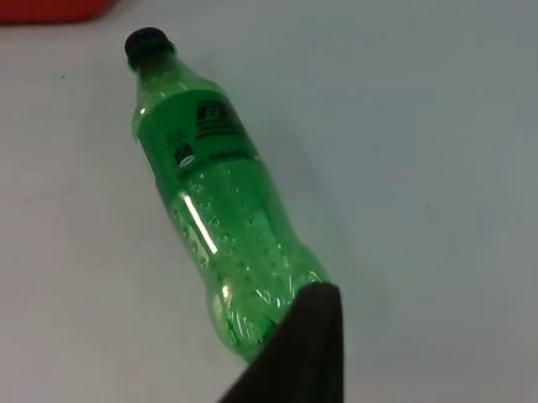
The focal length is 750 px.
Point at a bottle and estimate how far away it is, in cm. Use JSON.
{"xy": [216, 187], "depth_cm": 39.9}
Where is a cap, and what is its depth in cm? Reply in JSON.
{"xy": [144, 42], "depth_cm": 49.3}
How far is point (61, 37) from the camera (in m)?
0.56
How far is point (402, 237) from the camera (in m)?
0.45
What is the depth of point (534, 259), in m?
0.43
